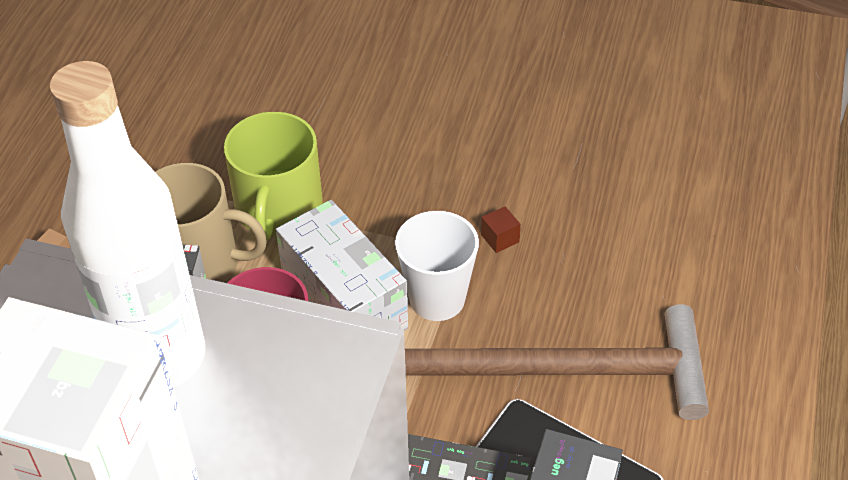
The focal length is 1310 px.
From where the picture was taken, the spot at pixel <446, 456> is about 1.07 m away.
distance from the box at <341, 265> to the cup at <437, 252> is roughly 0.11 m
The cube at <500, 229> appears at a camera distance of 1.28 m.
The distance between the lens and the box at <341, 265> is 1.20 m.
Of the cup at <437, 252> and the spot at pixel <252, 31>, the camera is closer to the cup at <437, 252>.
Of the mug at <273, 155> and the spot at pixel <363, 439>, the more distant from the viewpoint is the mug at <273, 155>.
